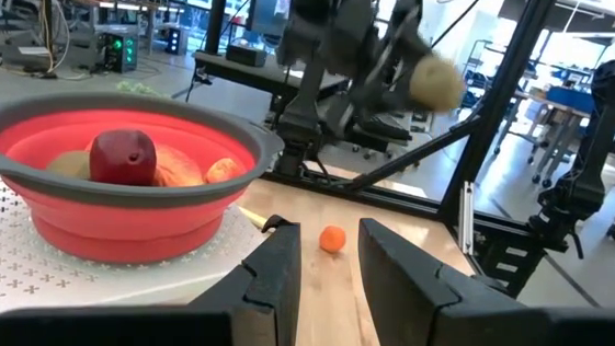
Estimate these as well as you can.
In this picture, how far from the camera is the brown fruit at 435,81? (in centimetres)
Approximately 37.3 cm.
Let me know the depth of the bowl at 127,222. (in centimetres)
Approximately 20.5 cm.
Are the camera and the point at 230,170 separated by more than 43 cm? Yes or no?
No.
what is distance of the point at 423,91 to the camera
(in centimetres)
Approximately 37.8 cm.
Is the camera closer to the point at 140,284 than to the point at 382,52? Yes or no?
Yes.
